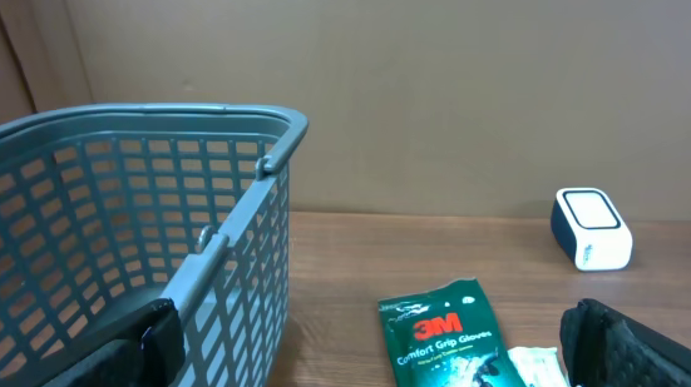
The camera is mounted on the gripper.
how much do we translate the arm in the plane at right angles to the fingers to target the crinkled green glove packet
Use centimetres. Approximately 7.8 cm to the right and 30.3 cm down.
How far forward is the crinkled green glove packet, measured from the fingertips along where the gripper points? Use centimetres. 23.4 cm ahead.
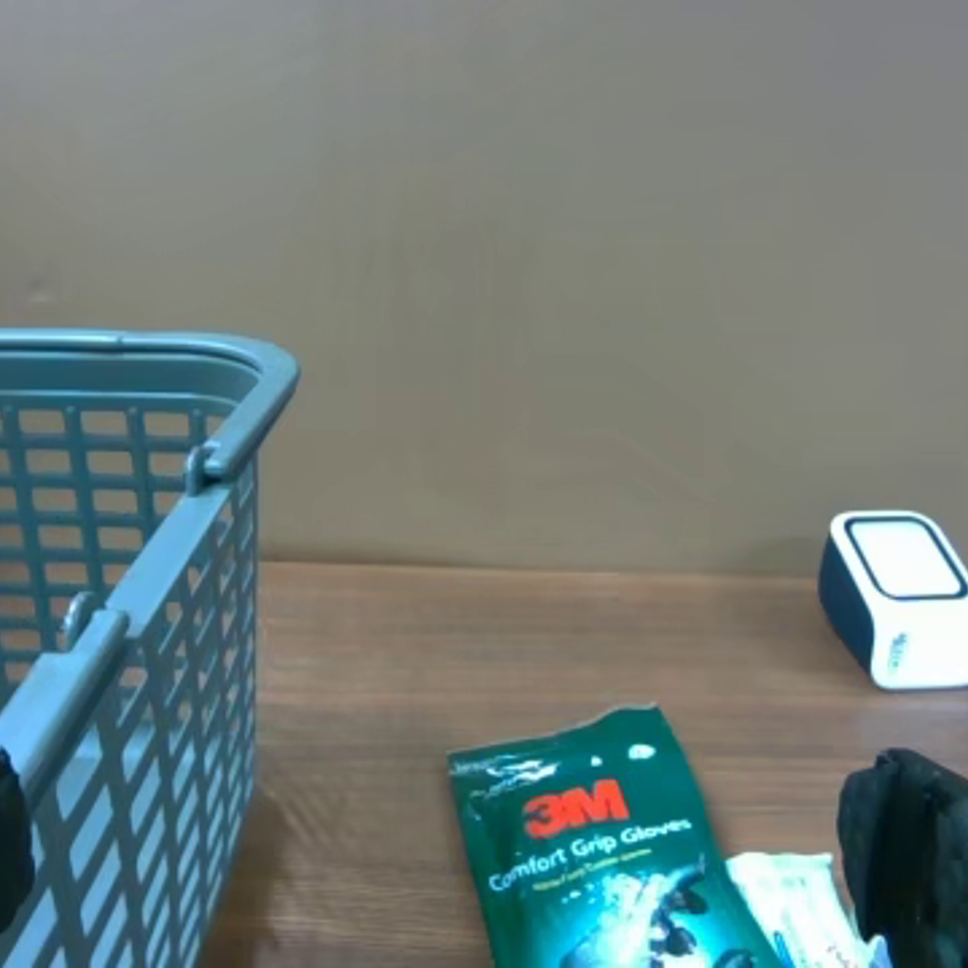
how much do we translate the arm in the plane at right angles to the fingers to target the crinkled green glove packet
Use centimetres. Approximately 7.8 cm to the right and 30.3 cm down.
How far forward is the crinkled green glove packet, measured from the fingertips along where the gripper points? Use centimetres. 23.4 cm ahead.
